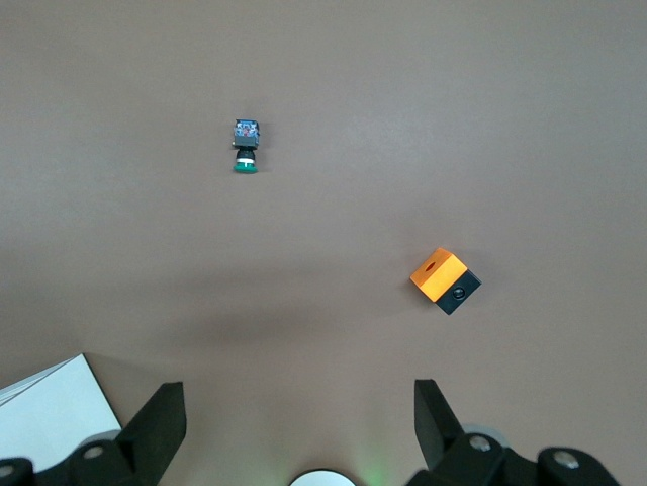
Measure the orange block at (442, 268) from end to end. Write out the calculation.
True span ≈ 7.2 cm
Edges: (421, 290), (455, 256)
Span in the image = √((455 − 421)² + (290 − 256)²) = 48 px
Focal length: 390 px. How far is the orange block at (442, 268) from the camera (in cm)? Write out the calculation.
Distance from the camera = focal length × true span / span in the image = 390 × 7.2 / 48 = 58.5 cm
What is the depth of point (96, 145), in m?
0.64
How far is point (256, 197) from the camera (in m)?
0.65
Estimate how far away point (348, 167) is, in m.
0.64
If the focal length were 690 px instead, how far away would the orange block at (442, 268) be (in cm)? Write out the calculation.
Distance from the camera = focal length × true span / span in the image = 690 × 7.2 / 48 = 103.5 cm
